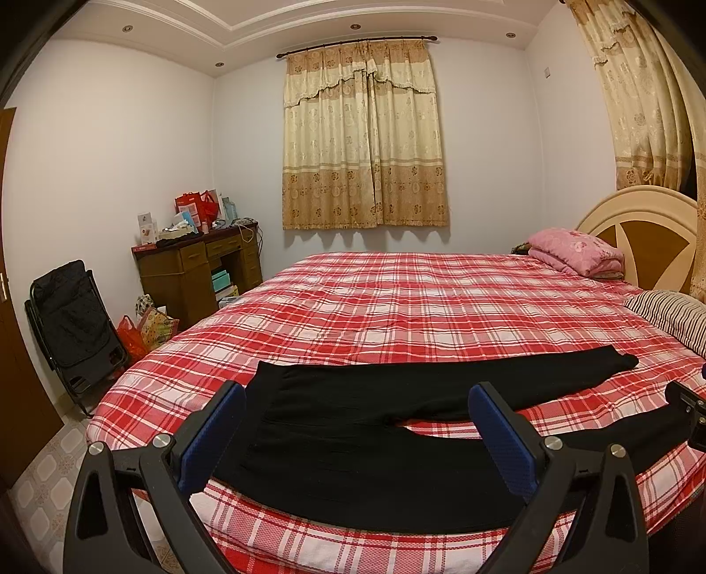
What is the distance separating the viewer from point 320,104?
201.2 centimetres

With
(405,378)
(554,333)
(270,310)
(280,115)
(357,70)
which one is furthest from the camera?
(280,115)

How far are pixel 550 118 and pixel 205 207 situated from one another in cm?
324.8

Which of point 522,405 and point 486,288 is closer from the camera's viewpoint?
point 522,405

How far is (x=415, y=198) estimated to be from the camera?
86.48 inches

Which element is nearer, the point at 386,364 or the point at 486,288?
the point at 386,364

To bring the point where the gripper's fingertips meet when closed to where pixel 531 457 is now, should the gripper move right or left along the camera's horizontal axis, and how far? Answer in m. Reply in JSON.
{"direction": "right", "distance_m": 0.054}

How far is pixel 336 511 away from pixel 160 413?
0.334 metres

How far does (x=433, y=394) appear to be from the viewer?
41.7cm

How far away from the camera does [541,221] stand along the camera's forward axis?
202.8 cm

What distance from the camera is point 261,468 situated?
0.291 metres

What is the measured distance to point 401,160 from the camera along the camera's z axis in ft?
6.881

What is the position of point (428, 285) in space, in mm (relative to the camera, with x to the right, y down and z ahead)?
(272, -69, 988)

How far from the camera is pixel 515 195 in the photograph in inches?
79.24

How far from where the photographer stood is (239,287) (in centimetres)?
243.4

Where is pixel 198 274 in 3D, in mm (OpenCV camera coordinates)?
(-1171, -225, 1779)

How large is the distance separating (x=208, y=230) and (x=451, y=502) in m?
2.389

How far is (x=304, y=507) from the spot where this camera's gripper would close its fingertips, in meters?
0.242

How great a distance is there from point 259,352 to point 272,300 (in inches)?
11.48

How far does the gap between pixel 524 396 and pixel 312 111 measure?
266.6 centimetres

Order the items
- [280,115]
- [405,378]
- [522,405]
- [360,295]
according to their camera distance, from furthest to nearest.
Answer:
1. [280,115]
2. [360,295]
3. [405,378]
4. [522,405]

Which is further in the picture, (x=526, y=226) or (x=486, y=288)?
(x=526, y=226)

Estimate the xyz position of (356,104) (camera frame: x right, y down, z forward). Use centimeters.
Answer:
(0.6, -178.3, 195.1)

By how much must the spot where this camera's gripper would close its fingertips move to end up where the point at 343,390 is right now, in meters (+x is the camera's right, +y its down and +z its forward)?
(-0.021, 0.110, 0.310)

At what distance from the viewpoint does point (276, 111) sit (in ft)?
7.004

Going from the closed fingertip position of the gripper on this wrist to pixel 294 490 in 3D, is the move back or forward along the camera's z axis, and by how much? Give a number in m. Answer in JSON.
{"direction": "forward", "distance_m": 0.137}

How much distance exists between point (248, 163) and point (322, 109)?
936 mm
